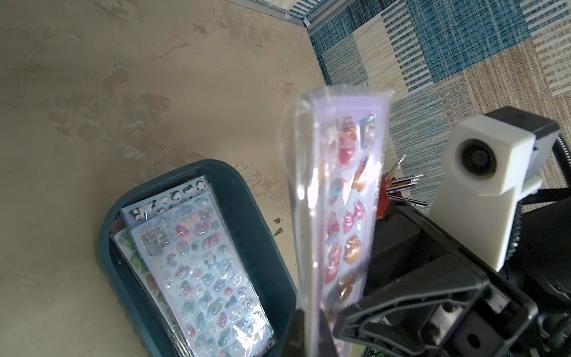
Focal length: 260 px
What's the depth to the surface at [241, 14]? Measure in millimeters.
523 mm
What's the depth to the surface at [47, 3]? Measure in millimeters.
297 mm
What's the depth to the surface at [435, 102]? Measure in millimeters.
611 mm
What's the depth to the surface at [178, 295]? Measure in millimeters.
270 mm
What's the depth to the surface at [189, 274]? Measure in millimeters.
283 mm
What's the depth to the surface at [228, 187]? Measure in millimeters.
345 mm
